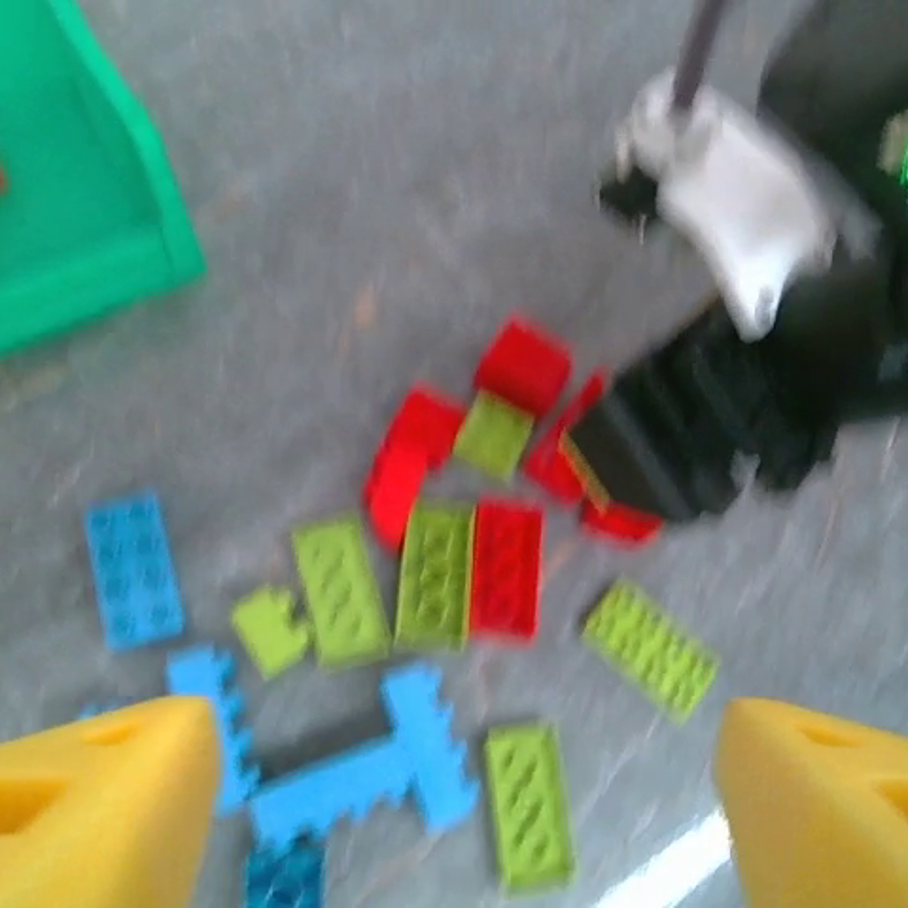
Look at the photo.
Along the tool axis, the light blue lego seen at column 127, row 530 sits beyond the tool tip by 21.1 cm.
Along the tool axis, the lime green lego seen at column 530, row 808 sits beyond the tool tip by 15.8 cm.
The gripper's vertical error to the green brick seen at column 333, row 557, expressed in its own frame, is 12.4 cm down.
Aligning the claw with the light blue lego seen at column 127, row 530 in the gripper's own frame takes 15.0 cm left and 10.1 cm down.
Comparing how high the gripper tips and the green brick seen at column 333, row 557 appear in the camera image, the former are lower.
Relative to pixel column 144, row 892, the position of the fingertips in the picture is higher.
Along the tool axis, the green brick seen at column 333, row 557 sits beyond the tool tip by 22.5 cm.
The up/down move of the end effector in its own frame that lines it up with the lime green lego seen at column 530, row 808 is 21.1 cm down.
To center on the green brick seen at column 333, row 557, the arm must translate left.
